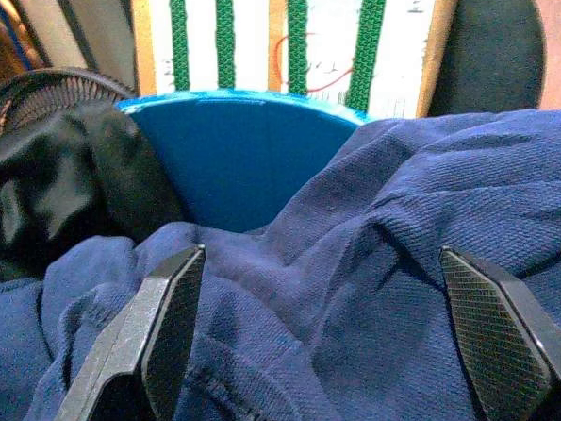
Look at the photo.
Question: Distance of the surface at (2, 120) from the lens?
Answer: 58.4cm

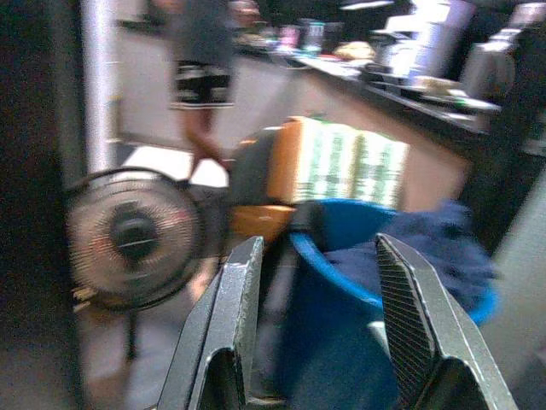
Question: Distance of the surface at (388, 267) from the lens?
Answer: 9.7cm

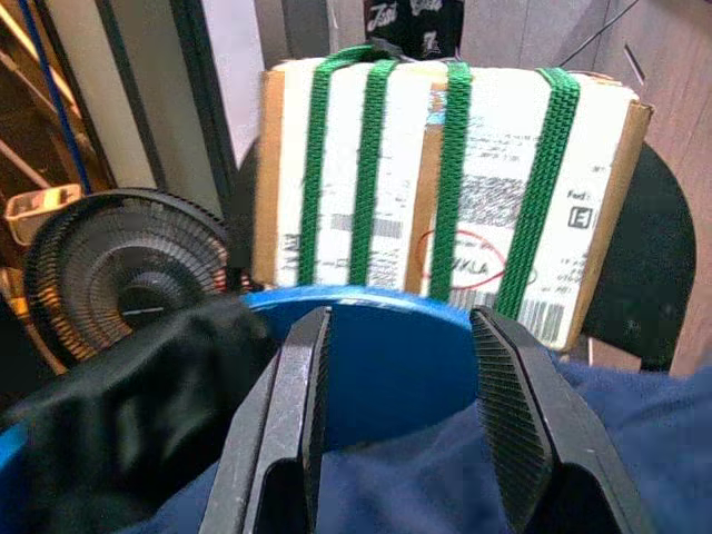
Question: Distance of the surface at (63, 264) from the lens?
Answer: 60.1cm

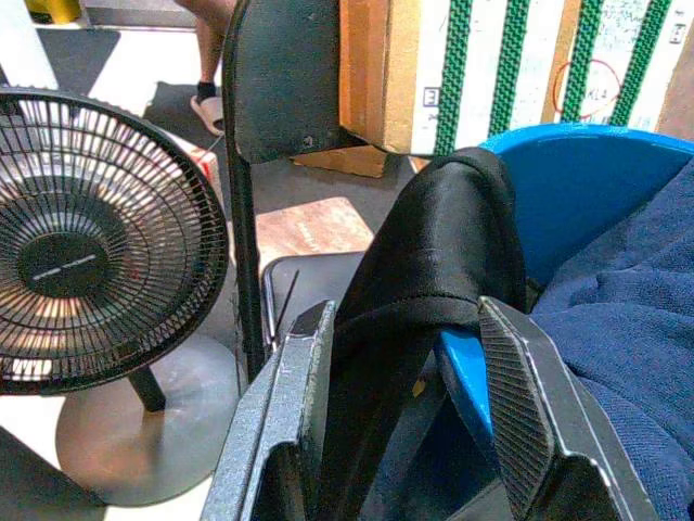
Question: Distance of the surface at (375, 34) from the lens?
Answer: 28.5cm

